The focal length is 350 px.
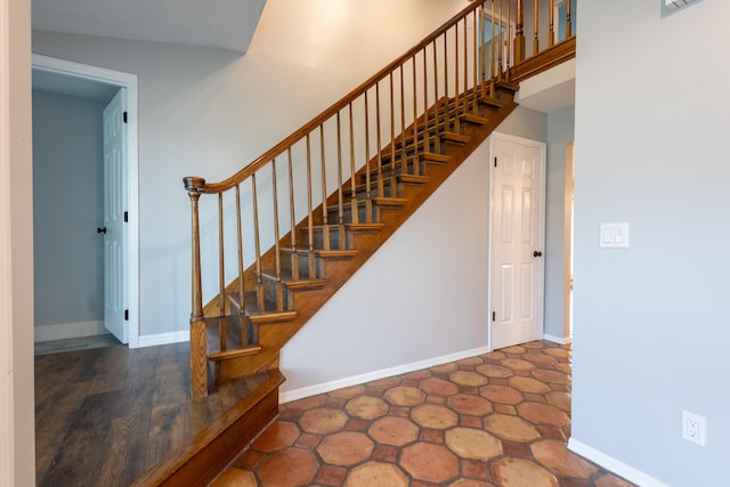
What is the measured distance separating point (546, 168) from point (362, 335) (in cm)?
253

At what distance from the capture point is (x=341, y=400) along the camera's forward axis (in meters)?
2.24

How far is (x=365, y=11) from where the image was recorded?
358cm

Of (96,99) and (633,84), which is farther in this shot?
(96,99)

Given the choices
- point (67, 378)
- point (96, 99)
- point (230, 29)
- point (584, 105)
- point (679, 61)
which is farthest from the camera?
point (96, 99)

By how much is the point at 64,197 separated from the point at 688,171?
13.8ft

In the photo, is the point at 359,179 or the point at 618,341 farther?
the point at 359,179

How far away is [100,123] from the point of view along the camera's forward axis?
3148 mm

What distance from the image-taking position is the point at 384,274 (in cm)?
257

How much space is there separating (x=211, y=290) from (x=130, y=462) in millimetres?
1662

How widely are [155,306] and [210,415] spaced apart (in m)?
1.45

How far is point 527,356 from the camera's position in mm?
3055

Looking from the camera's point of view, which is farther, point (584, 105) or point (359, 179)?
point (359, 179)

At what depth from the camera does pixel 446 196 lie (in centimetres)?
284

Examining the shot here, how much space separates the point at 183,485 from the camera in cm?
134

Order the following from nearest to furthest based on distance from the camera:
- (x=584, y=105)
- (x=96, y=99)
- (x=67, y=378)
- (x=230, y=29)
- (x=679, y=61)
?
(x=679, y=61), (x=584, y=105), (x=67, y=378), (x=230, y=29), (x=96, y=99)

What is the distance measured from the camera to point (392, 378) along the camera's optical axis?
102 inches

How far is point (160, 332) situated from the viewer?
2.73 m

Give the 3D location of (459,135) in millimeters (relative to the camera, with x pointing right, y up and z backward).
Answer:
(769, 885, -2850)

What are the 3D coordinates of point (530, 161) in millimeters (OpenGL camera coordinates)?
(1612, 798, -3389)

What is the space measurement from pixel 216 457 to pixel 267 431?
40 cm

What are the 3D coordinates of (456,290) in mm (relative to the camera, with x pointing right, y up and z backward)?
(775, -395, -2945)

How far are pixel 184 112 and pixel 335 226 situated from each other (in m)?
1.57
